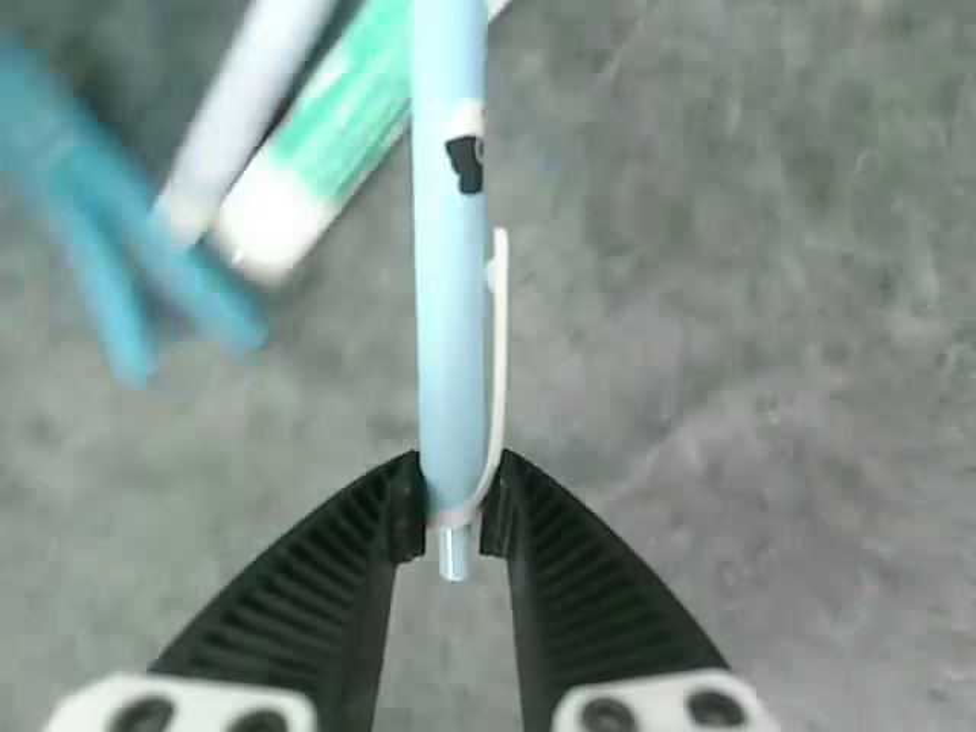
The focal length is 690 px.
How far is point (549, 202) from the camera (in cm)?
15.6
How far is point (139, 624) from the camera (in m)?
0.219
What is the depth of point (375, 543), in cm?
10.7
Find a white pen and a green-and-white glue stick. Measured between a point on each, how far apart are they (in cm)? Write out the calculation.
White pen: at (276, 37), depth ~ 13.8 cm
Green-and-white glue stick: at (346, 118), depth ~ 13.6 cm
Gap across the image ~ 2.2 cm
Depth gap = 13.8 - 13.6 = 0.2 cm
Total distance = sqrt(gap across the image**2 + depth gap**2) = sqrt(2.2**2 + 0.2**2) = 2.2 cm
